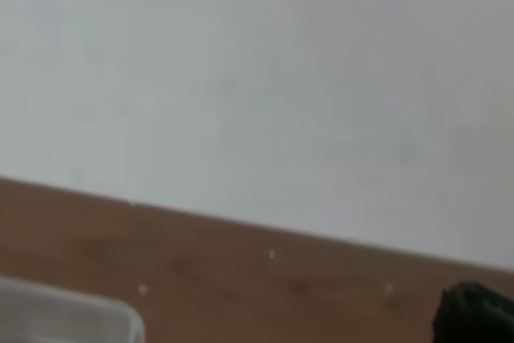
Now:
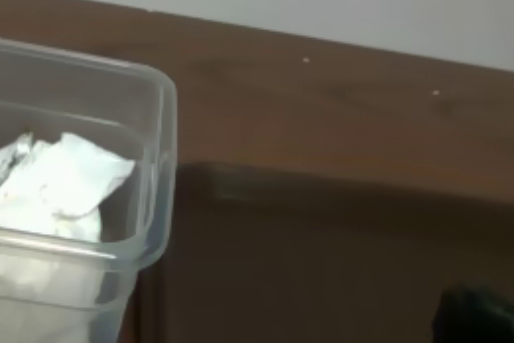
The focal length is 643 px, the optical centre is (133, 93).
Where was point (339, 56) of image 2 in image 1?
[302, 248]
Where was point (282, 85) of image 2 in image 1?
[248, 282]
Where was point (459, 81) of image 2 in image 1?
[411, 274]
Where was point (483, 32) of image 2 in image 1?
[431, 227]
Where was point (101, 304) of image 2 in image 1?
out of view
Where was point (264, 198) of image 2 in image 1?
out of view
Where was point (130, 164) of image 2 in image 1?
out of view
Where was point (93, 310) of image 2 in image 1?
out of view
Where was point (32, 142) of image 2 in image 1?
out of view
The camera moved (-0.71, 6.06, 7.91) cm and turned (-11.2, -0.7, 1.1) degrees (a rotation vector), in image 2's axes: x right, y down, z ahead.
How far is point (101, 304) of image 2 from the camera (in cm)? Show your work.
Same point in image 1: out of view, so can't triangulate
Estimated depth ≈ 22.3 cm
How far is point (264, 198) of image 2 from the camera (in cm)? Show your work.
Same point in image 1: out of view, so can't triangulate
Estimated depth ≈ 39.2 cm
